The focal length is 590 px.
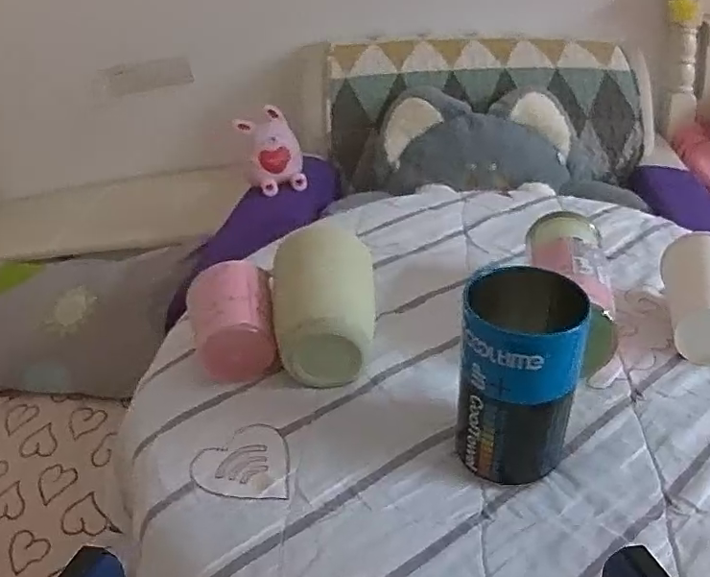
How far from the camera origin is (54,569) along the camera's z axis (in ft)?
2.480

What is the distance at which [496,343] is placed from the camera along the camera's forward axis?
274mm

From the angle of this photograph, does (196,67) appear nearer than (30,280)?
No

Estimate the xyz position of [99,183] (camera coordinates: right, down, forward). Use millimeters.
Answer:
(-773, -341, 1677)

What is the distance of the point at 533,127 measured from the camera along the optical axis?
108.3cm

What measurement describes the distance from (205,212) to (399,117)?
1.640 ft

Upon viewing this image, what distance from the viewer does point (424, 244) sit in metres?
0.567

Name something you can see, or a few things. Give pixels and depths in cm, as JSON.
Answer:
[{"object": "pink cup", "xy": [229, 318], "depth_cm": 40.2}, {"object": "diamond-patterned cushion", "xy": [484, 73], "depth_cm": 117.0}, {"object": "round tabletop", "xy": [373, 568], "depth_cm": 27.9}, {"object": "blue cup", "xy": [522, 385], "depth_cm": 27.8}, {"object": "grey plush cat", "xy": [469, 145], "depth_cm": 107.6}, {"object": "pale green cup", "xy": [325, 308], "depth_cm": 38.9}]

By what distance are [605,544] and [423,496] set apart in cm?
10.6

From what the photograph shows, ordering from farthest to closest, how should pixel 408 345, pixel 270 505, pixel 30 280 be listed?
pixel 30 280
pixel 408 345
pixel 270 505

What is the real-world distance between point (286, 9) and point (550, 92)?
2.157ft

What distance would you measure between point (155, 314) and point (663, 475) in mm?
951

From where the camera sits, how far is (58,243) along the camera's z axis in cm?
134.5

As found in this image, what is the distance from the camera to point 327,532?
11.84 inches

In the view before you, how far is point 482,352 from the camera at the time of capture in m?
0.282

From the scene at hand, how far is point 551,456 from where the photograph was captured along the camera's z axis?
12.17 inches

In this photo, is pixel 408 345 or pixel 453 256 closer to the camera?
pixel 408 345

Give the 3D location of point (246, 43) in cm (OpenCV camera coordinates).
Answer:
(-27.1, -62.7, 139.7)
